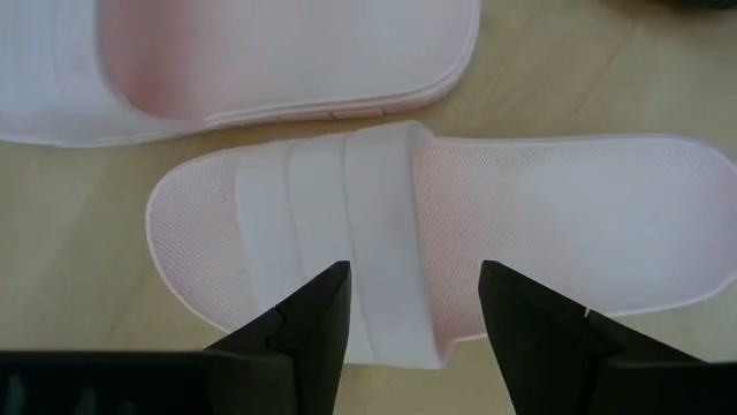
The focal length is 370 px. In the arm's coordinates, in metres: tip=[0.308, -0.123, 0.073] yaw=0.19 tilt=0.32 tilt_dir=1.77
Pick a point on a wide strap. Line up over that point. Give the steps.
Wide strap: pixel (326, 190)
Where the gripper would land: (400, 261)
Gap right in the image ≈ -0.027 m
Gap up in the image ≈ 0.027 m
Image right, in the arm's axes = (cos(yaw), sin(yaw)) = (cos(0.19), sin(0.19)) = (0.982, 0.189)
Image up, in the arm's axes = (-sin(yaw), cos(yaw)) = (-0.189, 0.982)
Move = gap right · image right + gap up · image up = -0.027 · (0.982, 0.189) + 0.027 · (-0.189, 0.982) = (-0.032, 0.021) m
Target = tip + move = (0.308, -0.123) + (-0.032, 0.021) = (0.276, -0.102) m
Distance to move = √((-0.032)² + 0.021²) = 0.038 m
Lined up already (within 0.02 m)? 0.038 ≥ 0.02, so no
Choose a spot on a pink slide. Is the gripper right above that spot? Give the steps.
Pink slide: pixel (602, 212)
Where the gripper would land: (400, 261)
Gap right in the image ≈ 0.087 m
Gap up in the image ≈ 0.017 m
Image right, in the arm's axes = (cos(yaw), sin(yaw)) = (cos(0.19), sin(0.19)) = (0.982, 0.189)
Image up, in the arm's axes = (-sin(yaw), cos(yaw)) = (-0.189, 0.982)
Move = gap right · image right + gap up · image up = 0.087 · (0.982, 0.189) + 0.017 · (-0.189, 0.982) = (0.082, 0.033) m
Target = tip + move = (0.308, -0.123) + (0.082, 0.033) = (0.390, -0.090) m
Distance to move = √(0.082² + 0.033²) = 0.088 m
Lined up (within 0.02 m)? 0.088 ≥ 0.02, so no
